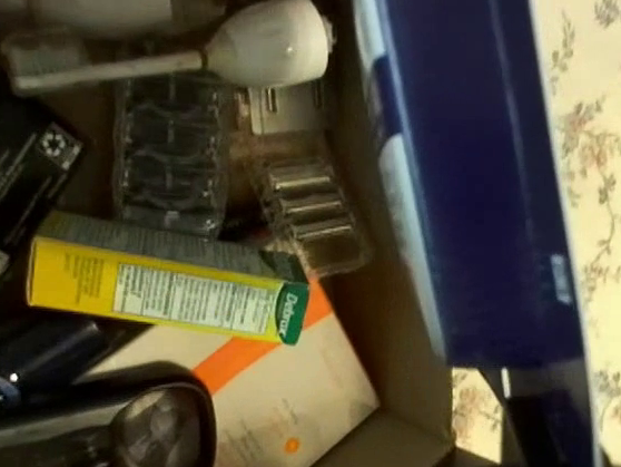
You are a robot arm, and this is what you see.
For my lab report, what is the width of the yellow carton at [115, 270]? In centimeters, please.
3.7cm
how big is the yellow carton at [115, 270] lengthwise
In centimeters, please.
Probably 10.7cm.
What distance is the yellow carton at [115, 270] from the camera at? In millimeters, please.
Estimated at 309mm.
